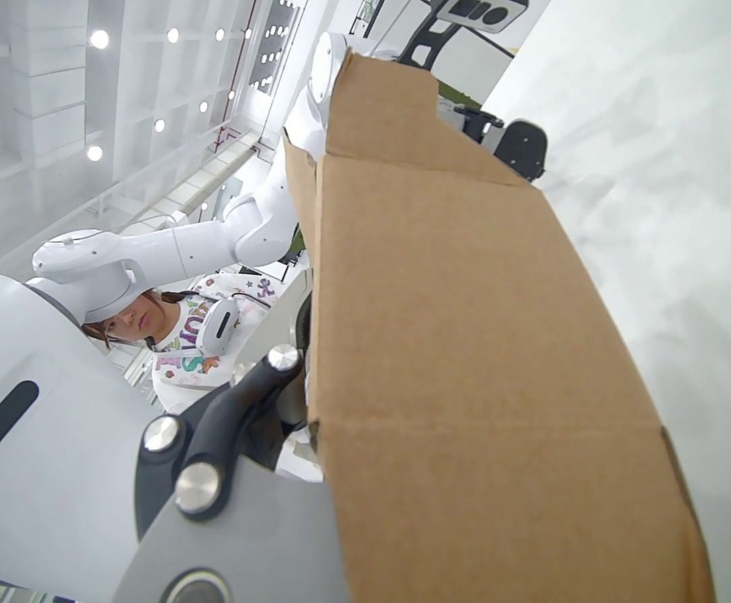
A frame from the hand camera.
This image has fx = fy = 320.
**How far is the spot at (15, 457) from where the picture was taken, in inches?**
10

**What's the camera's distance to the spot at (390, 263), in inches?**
3

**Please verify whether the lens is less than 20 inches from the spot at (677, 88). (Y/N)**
Y.

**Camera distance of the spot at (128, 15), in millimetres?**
2886

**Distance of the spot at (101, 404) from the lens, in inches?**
14

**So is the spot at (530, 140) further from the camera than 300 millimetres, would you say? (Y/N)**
N.

